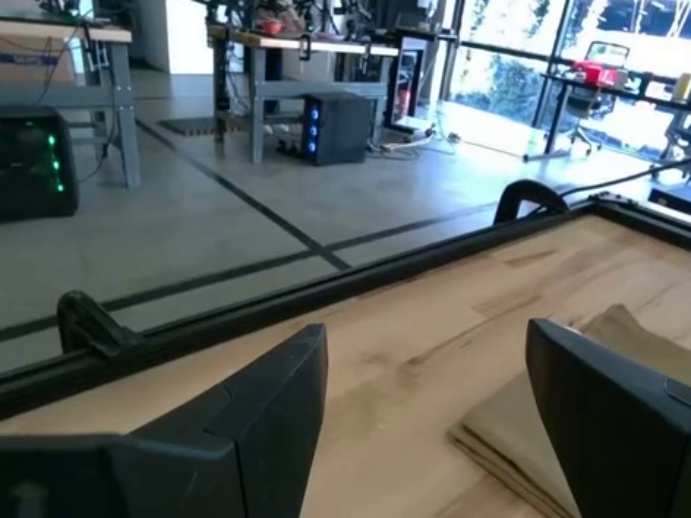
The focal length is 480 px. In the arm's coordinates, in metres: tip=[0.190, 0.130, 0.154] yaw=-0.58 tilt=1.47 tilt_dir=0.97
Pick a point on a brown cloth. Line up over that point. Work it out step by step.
Brown cloth: pixel (498, 435)
Going straight down, the gripper lands: below the image
Gap right in the image ≈ 0.089 m
Gap up in the image ≈ 0.129 m
Image right, in the arm's axes = (cos(yaw), sin(yaw)) = (cos(-0.58), sin(-0.58)) = (0.836, -0.548)
Image up, in the arm's axes = (-sin(yaw), cos(yaw)) = (0.548, 0.836)
Move = gap right × image right + gap up × image up = 0.089 × (0.836, -0.548) + 0.129 × (0.548, 0.836) = (0.145, 0.059) m
New position = tip + move = (0.190, 0.130) + (0.145, 0.059) = (0.335, 0.189) m
Length of the move = √(0.145² + 0.059²) = 0.157 m
Lined up before the move (within 0.02 m)? 0.157 ≥ 0.02, so no
